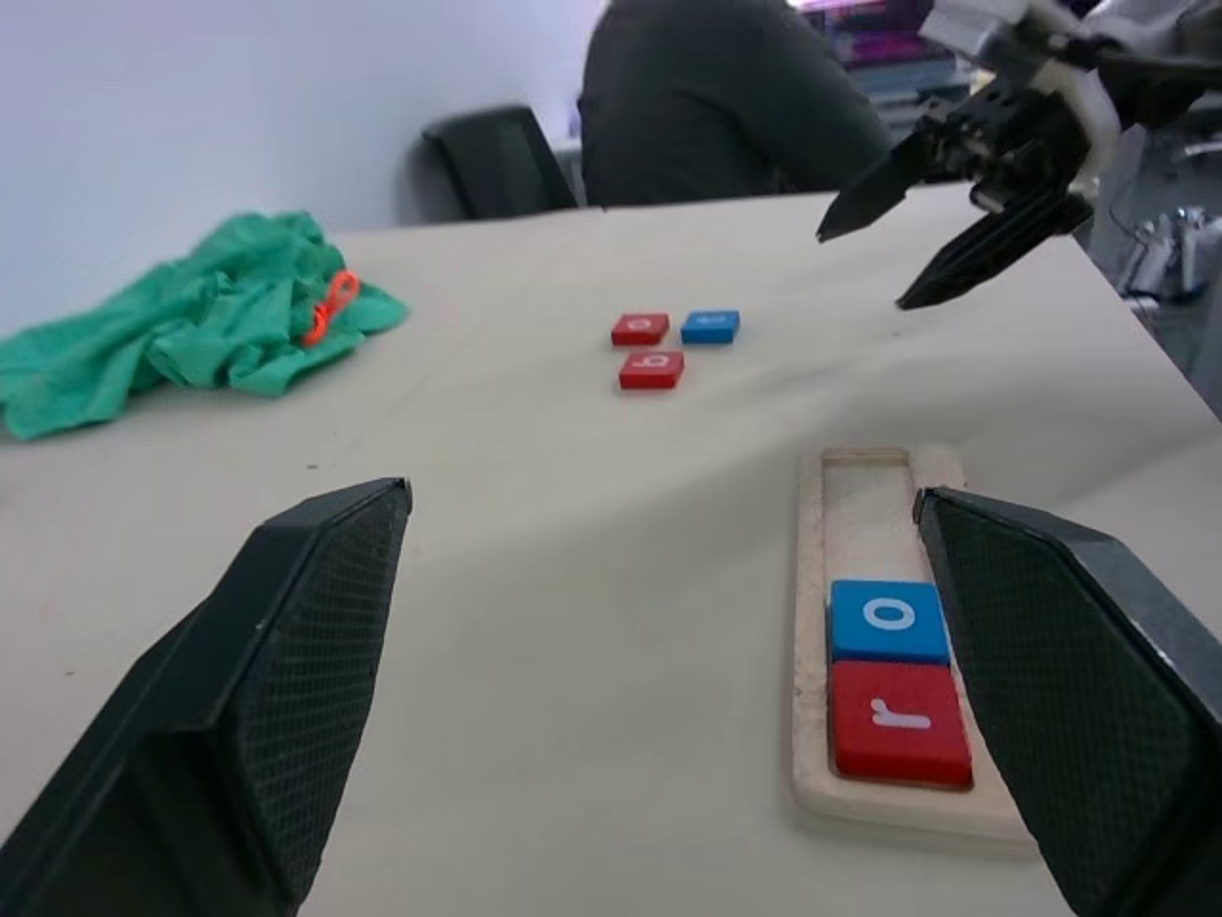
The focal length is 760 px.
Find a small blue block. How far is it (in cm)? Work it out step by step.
Pixel: (707, 325)
Endpoints: (682, 327), (737, 327)
Apparent size = 737 - 682 = 55 px
Real size ≈ 3.0 cm
Depth = focal length × real size / apparent size = 760 × 3.0 / 55 = 41.5 cm
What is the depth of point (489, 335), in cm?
47.5
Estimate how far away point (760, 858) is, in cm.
16.9
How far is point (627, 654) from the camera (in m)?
0.227
